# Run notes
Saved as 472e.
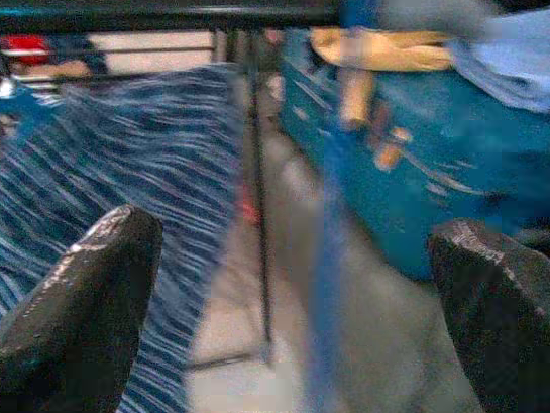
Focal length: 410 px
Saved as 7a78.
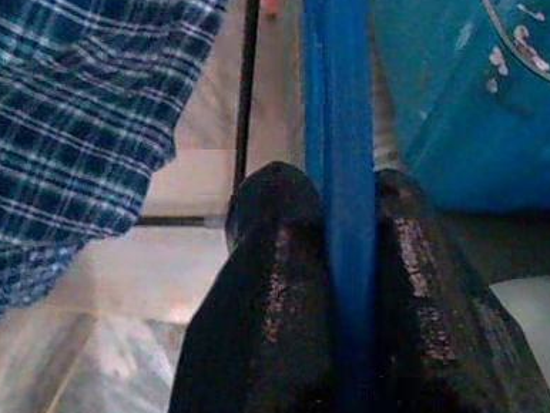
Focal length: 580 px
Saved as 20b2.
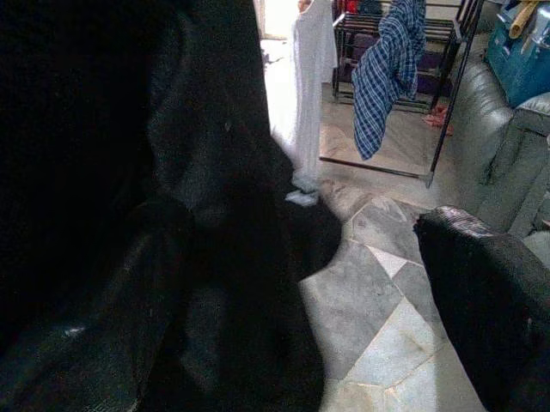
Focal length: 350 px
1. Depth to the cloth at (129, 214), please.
It's about 7.7 centimeters away.
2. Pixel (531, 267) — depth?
Its depth is about 6.5 centimeters.
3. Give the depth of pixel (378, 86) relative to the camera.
Roughly 85.7 centimeters.
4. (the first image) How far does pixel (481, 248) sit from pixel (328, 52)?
Approximately 57.0 centimeters.
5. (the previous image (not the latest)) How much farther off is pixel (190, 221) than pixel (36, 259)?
48.8 centimeters behind.
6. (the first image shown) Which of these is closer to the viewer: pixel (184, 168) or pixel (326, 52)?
Pixel (184, 168) is nearer the lens.
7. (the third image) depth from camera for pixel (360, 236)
I'd estimate 116.4 centimeters.
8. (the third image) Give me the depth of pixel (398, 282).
102.1 centimeters or so.
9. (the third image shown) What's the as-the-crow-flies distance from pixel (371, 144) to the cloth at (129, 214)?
Best guess: 93.2 centimeters.
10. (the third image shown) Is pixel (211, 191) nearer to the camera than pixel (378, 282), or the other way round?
That would be pixel (211, 191).
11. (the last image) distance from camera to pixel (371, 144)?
94.6 centimeters.
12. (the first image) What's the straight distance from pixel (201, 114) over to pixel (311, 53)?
Roughly 41.9 centimeters in a straight line.
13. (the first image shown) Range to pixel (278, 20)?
Its depth is about 22.8 centimeters.
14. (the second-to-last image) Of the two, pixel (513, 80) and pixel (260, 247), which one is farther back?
It would be pixel (513, 80).
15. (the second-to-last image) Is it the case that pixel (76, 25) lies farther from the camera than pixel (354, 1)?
yes
